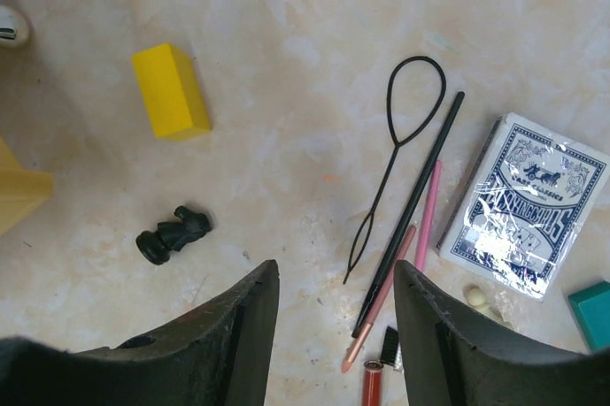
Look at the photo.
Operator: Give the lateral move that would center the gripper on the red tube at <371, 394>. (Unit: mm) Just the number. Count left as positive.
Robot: -20
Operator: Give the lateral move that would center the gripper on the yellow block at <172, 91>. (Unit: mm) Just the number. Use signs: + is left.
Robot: +96
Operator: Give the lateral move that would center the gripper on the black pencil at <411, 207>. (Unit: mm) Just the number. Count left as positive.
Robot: -44
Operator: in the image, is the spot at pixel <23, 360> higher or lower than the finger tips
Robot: lower
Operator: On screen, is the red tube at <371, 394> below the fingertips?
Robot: yes
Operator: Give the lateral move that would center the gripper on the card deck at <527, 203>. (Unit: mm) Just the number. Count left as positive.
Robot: -105
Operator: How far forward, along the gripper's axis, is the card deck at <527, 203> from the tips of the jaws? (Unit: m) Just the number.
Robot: 0.062
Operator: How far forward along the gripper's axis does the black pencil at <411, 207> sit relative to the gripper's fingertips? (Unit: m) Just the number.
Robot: 0.074
